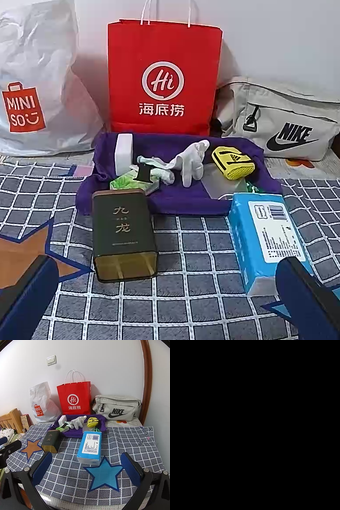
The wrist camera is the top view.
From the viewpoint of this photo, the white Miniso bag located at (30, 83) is 42.1 cm away.
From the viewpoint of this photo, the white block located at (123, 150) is 49.4 cm away.
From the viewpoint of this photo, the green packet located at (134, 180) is 45.5 cm away.
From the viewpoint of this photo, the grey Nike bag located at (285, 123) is 57.9 cm away.
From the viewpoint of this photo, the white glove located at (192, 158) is 47.8 cm away.
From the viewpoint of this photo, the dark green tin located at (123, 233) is 33.3 cm away.
